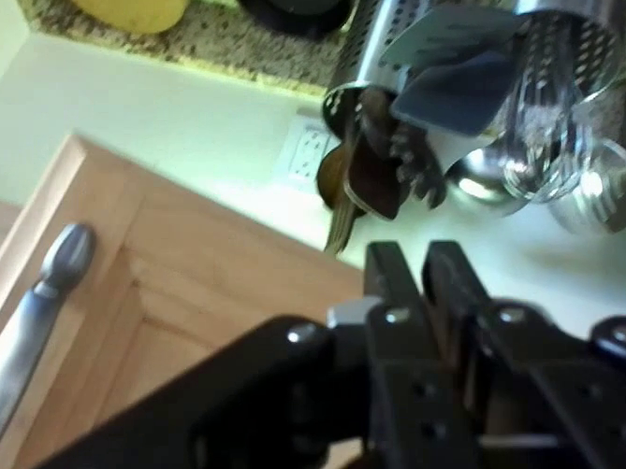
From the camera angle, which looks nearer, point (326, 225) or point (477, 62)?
point (477, 62)

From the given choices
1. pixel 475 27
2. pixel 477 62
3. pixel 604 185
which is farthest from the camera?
pixel 604 185

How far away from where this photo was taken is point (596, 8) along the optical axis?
0.573m

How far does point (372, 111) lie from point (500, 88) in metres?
0.140

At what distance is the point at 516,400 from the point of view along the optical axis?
0.366 ft

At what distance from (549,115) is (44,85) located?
0.618 m

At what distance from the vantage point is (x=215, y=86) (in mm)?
881

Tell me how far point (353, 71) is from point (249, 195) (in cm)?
18.8

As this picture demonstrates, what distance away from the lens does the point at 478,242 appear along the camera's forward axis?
2.539 feet

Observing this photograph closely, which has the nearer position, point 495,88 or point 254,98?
point 495,88

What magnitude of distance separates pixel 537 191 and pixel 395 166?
140 mm

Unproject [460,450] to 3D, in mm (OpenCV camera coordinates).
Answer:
(18, 27, 86)

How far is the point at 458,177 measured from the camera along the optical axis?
672mm

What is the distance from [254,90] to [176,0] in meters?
0.144

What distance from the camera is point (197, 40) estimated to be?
2.939 ft

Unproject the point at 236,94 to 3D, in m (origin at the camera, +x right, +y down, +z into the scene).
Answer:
(-0.098, -0.179, 0.875)

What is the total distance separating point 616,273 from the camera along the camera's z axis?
75.2cm

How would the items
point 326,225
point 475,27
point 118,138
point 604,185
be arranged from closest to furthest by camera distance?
point 475,27, point 604,185, point 326,225, point 118,138

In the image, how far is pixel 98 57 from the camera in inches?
35.47

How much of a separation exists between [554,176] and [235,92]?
41.4 centimetres

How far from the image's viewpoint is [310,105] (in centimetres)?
86.7

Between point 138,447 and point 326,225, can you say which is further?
point 326,225

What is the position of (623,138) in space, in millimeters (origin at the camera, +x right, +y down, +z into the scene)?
(357, -110, 802)
